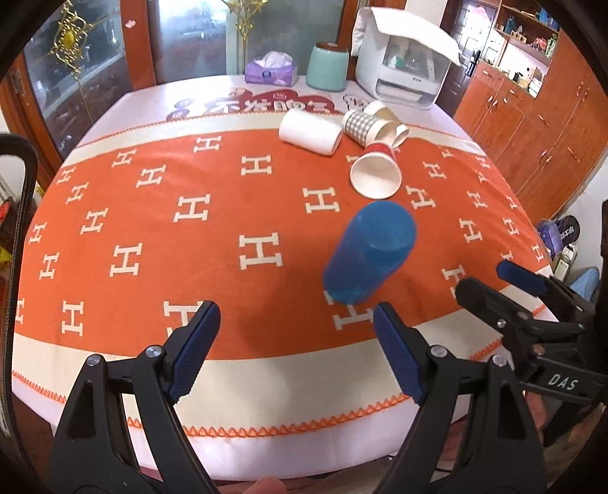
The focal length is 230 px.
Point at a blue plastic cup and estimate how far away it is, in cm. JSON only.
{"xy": [367, 252], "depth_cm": 17.2}
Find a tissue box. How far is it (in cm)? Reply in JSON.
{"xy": [271, 70], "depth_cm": 51.0}
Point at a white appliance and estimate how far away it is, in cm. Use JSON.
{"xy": [402, 72], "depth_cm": 48.2}
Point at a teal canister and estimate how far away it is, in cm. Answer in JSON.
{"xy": [327, 68], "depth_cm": 49.9}
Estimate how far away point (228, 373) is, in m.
0.19
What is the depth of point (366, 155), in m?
0.29
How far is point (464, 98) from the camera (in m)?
1.62
